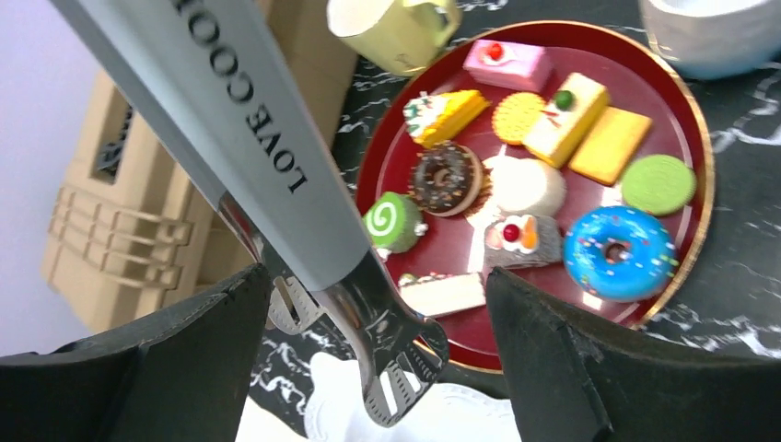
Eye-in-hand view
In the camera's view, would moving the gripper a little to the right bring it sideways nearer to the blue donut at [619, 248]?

yes

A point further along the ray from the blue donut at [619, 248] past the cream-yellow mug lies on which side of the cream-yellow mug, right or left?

left

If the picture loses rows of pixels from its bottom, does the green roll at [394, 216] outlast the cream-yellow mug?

no

